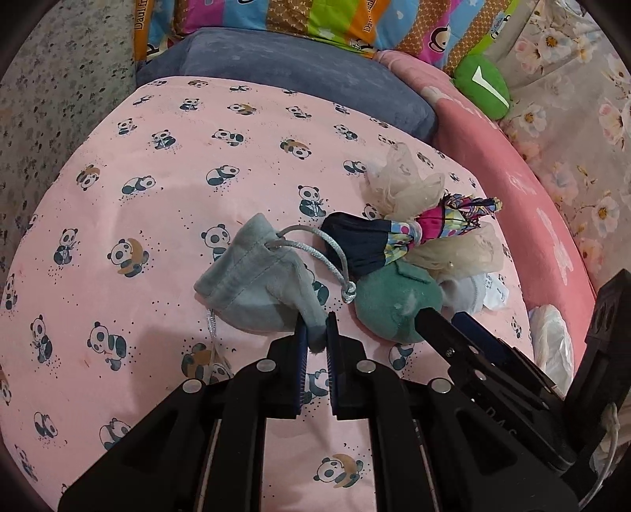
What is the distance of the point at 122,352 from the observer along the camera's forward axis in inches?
4.42

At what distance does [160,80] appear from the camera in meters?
0.26

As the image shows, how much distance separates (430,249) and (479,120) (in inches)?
32.53

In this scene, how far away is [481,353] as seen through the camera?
0.334 feet

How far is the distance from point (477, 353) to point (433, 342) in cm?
3.2

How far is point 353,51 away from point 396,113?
42.1 centimetres

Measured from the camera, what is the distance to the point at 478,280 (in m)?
0.19

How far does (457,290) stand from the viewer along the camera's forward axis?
0.18 meters

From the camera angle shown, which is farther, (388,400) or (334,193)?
(334,193)

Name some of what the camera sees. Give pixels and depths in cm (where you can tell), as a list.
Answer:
- grey drawstring pouch (252,284): 12.5 cm
- white plastic bag (552,347)
- pink panda cloth (157,196): 17.1 cm

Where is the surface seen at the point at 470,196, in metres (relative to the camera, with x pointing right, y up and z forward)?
(0.277, 0.107, 0.364)

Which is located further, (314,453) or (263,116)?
(263,116)

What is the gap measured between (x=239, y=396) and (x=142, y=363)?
107mm

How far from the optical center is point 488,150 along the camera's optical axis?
19.31 inches

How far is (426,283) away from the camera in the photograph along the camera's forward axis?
0.553ft

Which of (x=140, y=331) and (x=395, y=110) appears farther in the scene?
(x=395, y=110)

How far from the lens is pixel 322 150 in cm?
26.3

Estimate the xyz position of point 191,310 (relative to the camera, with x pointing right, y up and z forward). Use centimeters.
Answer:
(-8.3, -3.7, 14.4)
